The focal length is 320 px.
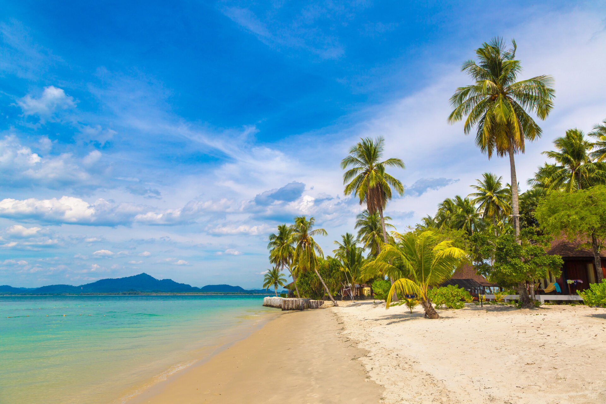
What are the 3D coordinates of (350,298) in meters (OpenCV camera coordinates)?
(6.52, 13.23, 43.50)

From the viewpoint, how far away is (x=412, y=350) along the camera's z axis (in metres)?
7.75

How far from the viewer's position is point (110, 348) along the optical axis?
44.5 ft

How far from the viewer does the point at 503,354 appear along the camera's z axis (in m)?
6.15

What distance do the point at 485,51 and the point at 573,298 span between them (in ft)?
40.3

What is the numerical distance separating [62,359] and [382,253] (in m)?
12.8

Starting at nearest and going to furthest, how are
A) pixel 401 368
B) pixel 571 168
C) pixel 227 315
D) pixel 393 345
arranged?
pixel 401 368 < pixel 393 345 < pixel 571 168 < pixel 227 315

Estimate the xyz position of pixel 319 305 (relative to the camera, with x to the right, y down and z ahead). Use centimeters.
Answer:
(190, 1168, 3559)

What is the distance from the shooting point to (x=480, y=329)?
8.84m

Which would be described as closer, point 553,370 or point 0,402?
point 553,370

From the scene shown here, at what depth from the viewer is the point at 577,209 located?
46.2ft

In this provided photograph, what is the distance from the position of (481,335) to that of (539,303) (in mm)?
7616

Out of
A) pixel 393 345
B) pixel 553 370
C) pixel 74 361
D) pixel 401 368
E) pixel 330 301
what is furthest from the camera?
pixel 330 301

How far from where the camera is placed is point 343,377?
6.41m

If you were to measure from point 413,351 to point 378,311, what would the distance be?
12.6 metres

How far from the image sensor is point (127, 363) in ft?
34.7

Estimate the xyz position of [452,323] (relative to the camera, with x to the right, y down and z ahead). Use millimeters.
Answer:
(4990, 4043, 10562)

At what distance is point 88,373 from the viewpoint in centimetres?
933

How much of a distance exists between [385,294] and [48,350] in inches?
837

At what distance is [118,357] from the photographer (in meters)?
11.6

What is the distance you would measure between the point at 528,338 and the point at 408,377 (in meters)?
3.26

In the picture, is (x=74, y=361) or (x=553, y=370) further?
(x=74, y=361)

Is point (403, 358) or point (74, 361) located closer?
point (403, 358)
